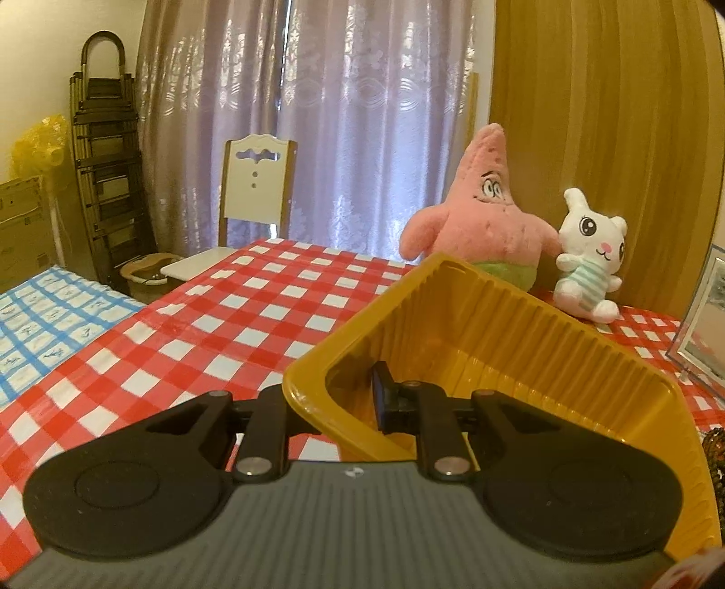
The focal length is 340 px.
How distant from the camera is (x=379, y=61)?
115.0 cm

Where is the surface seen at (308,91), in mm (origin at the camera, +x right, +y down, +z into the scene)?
(-194, -830, 1261)

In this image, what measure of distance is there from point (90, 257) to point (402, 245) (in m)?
1.78

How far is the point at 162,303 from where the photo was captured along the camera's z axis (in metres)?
0.35

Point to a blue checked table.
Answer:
(50, 317)

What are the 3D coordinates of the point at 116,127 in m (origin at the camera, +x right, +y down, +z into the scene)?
(-1.394, -0.937, 1.458)

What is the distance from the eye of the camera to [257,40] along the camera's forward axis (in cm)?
119.3

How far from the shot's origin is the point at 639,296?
1.469ft

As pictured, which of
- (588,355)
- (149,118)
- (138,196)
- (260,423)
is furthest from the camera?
(138,196)

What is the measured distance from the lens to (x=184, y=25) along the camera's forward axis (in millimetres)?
1218

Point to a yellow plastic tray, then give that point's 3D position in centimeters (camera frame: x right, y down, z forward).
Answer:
(521, 345), at (12.8, 4.5, 23.5)

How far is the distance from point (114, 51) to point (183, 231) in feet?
4.29

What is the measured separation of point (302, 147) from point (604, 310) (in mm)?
1286

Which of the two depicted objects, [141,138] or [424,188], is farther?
[141,138]

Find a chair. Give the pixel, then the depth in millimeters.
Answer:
(256, 190), 1376 millimeters

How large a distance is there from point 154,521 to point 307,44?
1.58 meters

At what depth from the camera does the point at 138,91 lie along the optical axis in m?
1.49

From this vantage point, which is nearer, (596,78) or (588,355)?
(588,355)

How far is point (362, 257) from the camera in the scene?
1.803 feet

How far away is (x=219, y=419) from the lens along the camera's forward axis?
7.9cm
